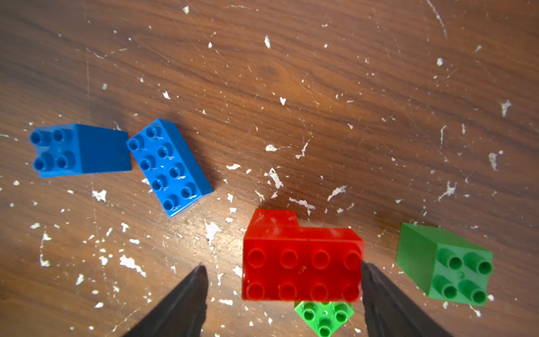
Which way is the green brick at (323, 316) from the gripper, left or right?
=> right
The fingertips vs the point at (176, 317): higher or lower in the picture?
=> Higher.
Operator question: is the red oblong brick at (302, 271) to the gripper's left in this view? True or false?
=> False.
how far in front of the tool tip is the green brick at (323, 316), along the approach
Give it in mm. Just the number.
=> 16
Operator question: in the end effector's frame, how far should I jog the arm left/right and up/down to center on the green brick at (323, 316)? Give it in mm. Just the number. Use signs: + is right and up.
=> (32, -62)
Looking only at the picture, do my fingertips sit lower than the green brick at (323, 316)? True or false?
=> False.
